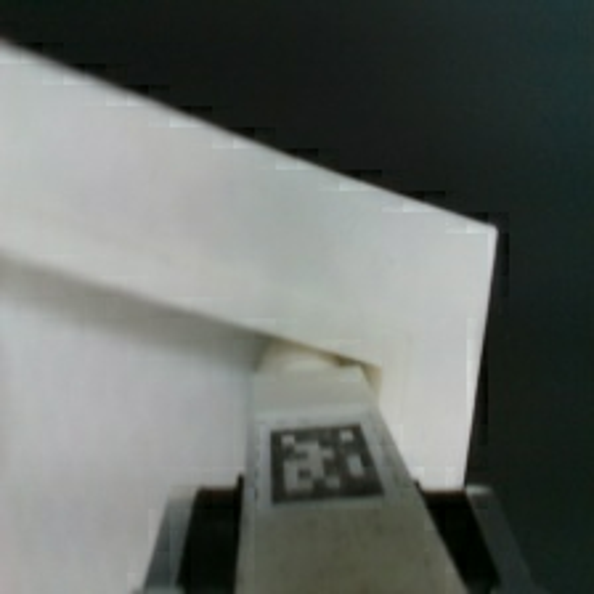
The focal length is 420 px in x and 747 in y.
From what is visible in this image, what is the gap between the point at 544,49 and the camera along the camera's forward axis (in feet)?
0.451

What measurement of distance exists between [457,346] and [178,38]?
0.097 m

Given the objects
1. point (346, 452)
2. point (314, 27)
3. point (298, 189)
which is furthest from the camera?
point (314, 27)

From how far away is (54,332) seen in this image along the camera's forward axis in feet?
0.437

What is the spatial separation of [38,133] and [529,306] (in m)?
0.152

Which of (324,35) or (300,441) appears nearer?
(300,441)

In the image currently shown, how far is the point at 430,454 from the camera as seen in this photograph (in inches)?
4.65

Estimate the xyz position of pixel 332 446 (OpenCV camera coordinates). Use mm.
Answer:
(6, 16, 77)

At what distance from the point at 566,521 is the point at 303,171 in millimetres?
126

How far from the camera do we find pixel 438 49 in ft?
0.443

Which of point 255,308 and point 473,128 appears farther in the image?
point 473,128

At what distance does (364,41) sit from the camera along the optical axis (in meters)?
0.133

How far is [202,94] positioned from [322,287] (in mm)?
54

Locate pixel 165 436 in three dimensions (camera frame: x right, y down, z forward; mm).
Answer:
(-45, 27, 138)

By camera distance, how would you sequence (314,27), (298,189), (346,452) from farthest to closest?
(314,27)
(298,189)
(346,452)

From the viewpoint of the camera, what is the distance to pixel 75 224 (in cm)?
10.6

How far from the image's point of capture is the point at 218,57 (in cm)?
13.1

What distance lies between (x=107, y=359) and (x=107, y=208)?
40 millimetres

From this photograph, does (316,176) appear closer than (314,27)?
Yes

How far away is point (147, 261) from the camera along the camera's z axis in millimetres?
107

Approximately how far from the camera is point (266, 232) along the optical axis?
0.109 meters

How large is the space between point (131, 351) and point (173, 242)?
0.040 meters

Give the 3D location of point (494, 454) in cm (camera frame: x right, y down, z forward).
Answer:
(6.9, 3.3, 15.1)
